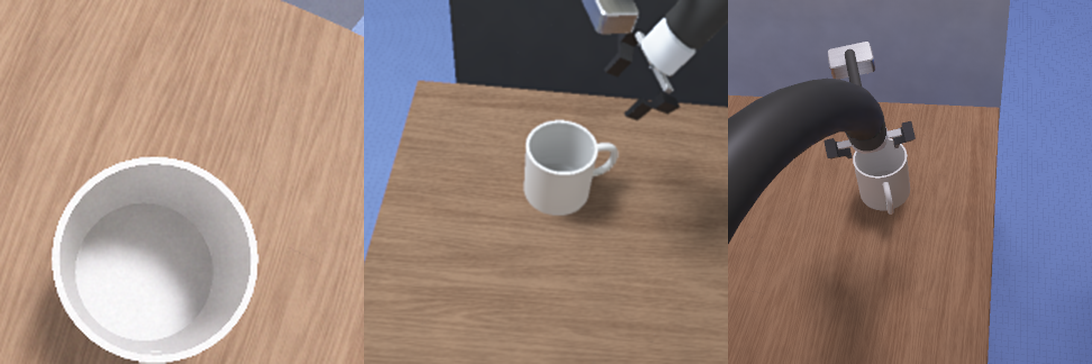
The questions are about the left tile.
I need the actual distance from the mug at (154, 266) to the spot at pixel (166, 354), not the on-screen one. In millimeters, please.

94

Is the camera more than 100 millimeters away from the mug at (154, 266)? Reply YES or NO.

YES

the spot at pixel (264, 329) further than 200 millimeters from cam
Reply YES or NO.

YES

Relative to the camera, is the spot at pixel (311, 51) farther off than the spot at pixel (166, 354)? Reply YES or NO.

YES

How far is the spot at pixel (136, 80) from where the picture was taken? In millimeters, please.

315

